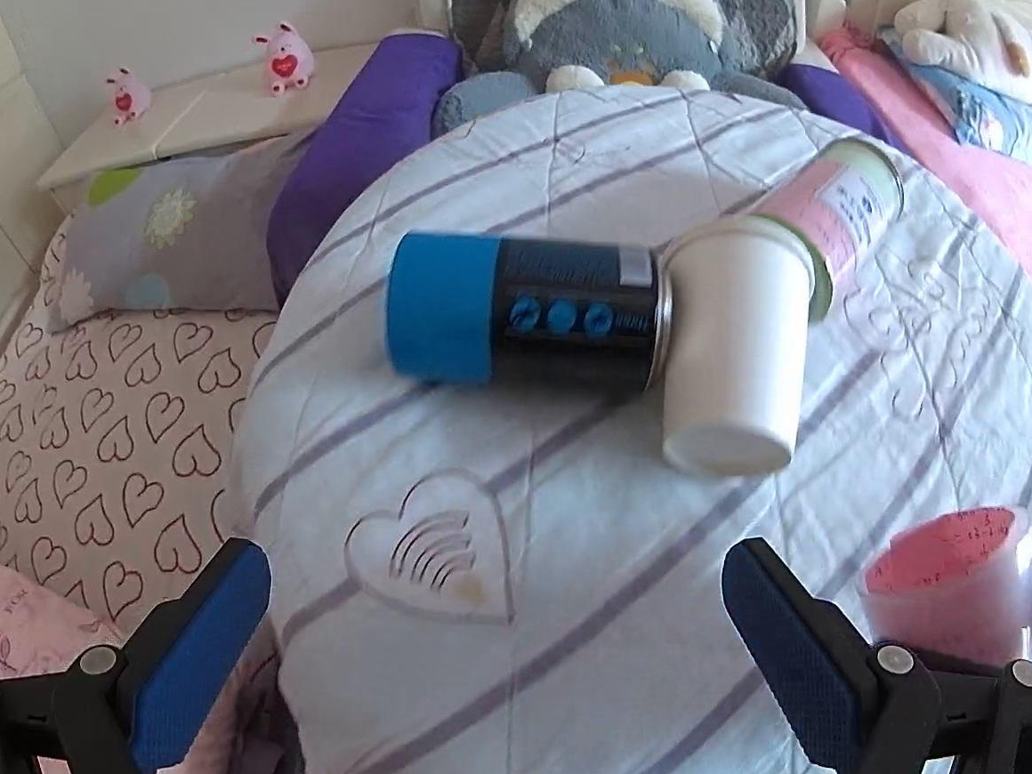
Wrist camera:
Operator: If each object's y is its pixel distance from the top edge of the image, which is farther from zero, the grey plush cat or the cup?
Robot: the cup
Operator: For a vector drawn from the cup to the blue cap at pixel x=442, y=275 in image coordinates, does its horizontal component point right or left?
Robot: left
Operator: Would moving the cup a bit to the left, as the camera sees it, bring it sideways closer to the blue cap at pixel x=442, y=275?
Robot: yes
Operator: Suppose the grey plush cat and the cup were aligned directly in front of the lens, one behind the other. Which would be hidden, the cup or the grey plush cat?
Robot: the grey plush cat
